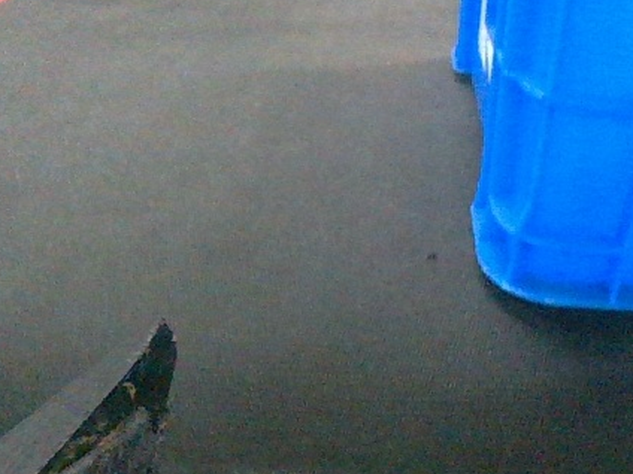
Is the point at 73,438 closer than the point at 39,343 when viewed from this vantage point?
Yes

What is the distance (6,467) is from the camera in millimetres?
74

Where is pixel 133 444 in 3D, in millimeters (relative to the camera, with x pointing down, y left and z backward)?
(28, 24, -85)

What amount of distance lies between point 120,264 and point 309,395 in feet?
0.372

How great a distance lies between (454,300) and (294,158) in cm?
15.0

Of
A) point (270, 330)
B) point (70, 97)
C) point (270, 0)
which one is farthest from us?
point (270, 0)

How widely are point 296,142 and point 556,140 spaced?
0.205m

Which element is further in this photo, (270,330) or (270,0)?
(270,0)

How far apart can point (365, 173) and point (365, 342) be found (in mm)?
130

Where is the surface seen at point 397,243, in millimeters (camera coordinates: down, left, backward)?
(3, -39, -285)

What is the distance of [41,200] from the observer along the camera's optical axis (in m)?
0.332

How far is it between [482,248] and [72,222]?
20.1cm

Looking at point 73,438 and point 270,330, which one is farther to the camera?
point 270,330

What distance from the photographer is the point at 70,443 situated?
0.078 metres

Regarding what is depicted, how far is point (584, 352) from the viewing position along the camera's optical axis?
22.5cm

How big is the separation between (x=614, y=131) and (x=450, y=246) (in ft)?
0.344

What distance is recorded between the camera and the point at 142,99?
44.8 cm

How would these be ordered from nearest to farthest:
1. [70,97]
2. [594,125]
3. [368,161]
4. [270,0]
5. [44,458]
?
[44,458], [594,125], [368,161], [70,97], [270,0]

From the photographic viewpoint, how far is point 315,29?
23.68 inches

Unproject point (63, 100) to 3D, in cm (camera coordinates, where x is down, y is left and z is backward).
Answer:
(-10.0, 18.2, -45.0)

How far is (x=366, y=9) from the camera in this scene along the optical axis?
667 millimetres

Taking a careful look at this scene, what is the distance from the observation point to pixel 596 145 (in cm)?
19.5

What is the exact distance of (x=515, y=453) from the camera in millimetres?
204
